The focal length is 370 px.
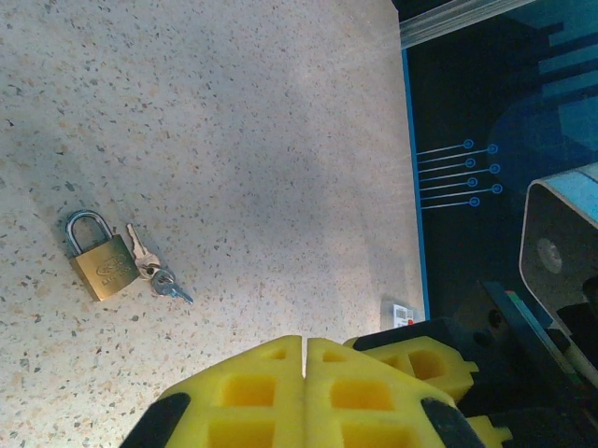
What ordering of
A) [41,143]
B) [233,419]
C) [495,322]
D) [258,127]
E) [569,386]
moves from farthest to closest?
[258,127]
[41,143]
[495,322]
[569,386]
[233,419]

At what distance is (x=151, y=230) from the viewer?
207mm

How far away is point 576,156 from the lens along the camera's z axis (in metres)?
0.583

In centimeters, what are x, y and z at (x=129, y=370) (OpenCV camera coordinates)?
(-8.8, 7.6, 18.7)

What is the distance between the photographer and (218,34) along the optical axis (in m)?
0.270

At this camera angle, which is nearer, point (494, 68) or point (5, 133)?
point (5, 133)

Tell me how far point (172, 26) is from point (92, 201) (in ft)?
0.429

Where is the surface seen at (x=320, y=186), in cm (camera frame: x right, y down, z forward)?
(2.3, -3.8, 37.5)

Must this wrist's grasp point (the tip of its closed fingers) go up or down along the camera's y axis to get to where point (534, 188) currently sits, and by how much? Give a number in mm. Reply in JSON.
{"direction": "up", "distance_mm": 44}

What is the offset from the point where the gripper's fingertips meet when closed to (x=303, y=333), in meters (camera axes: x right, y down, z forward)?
(0.002, 0.062, 0.226)

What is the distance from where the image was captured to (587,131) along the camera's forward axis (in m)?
0.577

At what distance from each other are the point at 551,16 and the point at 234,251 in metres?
0.704

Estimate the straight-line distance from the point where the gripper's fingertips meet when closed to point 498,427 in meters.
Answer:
0.059

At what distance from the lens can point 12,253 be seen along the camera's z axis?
0.151m

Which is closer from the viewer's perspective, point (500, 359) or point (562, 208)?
point (562, 208)

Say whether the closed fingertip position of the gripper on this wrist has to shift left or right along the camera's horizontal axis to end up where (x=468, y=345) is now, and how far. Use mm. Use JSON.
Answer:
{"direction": "right", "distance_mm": 56}

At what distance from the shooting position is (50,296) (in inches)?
6.32

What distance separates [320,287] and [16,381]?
9.75 inches

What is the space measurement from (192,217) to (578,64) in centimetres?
68.6

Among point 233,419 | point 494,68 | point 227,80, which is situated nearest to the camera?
point 233,419

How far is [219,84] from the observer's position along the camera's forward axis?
0.265 metres

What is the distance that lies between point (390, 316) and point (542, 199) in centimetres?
39.1

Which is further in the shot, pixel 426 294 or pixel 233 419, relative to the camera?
pixel 426 294

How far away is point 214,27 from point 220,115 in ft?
0.221

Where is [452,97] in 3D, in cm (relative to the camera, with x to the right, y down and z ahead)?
(29.8, -24.4, 70.0)

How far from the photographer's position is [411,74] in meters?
0.750

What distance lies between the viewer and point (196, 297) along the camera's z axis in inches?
8.98
